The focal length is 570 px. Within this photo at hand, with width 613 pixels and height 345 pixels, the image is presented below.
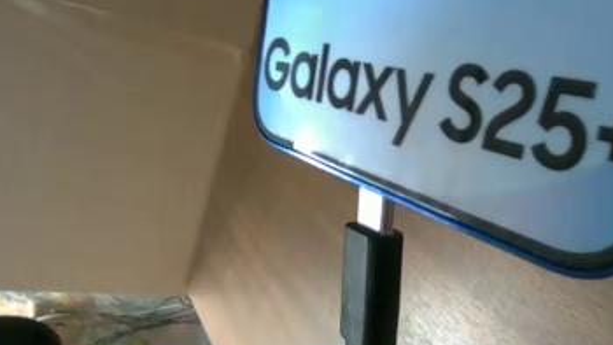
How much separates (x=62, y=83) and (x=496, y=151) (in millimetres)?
801

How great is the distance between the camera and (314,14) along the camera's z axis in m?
0.088

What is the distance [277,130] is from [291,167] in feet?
1.926

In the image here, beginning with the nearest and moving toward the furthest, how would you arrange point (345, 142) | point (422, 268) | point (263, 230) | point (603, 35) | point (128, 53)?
point (603, 35) → point (345, 142) → point (422, 268) → point (263, 230) → point (128, 53)

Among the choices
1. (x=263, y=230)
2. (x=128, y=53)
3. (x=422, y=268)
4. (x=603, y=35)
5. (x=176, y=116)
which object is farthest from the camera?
(x=176, y=116)

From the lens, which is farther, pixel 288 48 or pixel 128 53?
pixel 128 53

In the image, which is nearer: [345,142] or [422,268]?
[345,142]

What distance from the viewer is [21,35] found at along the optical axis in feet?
2.433

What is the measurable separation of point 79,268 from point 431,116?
913mm

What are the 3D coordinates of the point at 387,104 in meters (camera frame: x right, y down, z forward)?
(0.011, -0.009, 0.074)

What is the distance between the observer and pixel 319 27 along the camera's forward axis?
0.285 ft

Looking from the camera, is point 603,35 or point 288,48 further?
point 288,48

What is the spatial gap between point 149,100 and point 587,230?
817 mm

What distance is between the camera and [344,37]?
0.082 m

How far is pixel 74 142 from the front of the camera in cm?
81.5

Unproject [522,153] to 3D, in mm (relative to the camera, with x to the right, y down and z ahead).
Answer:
(23, -2, 58)

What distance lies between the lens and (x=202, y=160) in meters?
0.886

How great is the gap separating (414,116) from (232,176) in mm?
779

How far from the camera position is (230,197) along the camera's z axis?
83.6cm

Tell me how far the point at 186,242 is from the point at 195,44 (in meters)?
0.316

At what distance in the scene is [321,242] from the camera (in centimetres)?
60.1

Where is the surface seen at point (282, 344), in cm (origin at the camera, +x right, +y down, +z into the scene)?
(-2.4, 19.3, 64.6)

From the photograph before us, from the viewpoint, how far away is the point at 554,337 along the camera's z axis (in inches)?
13.43
